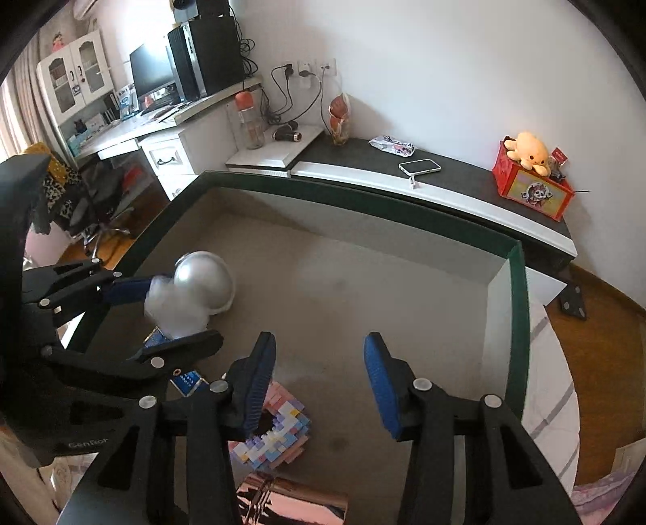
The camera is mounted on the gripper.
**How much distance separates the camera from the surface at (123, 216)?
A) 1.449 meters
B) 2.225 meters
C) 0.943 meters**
A)

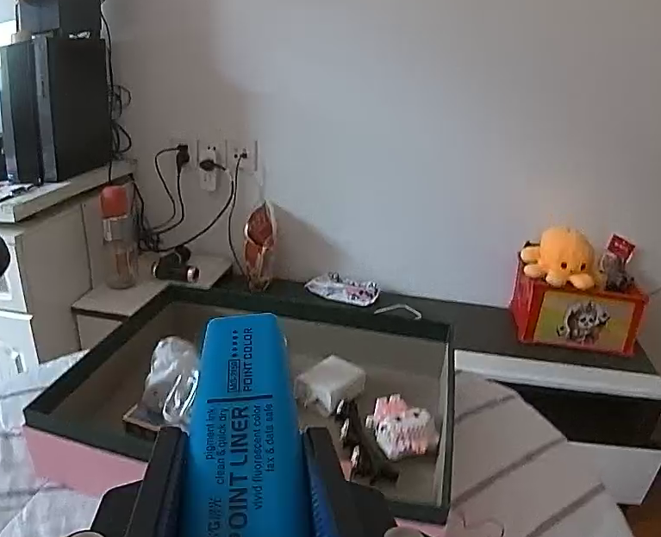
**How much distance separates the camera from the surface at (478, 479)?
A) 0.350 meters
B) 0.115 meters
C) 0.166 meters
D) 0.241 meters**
A)

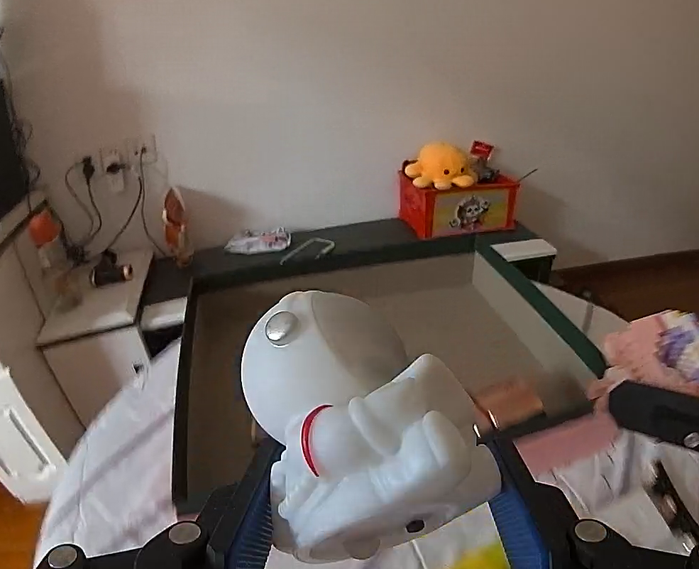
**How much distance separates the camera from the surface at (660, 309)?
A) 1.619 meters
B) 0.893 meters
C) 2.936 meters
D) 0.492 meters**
A)

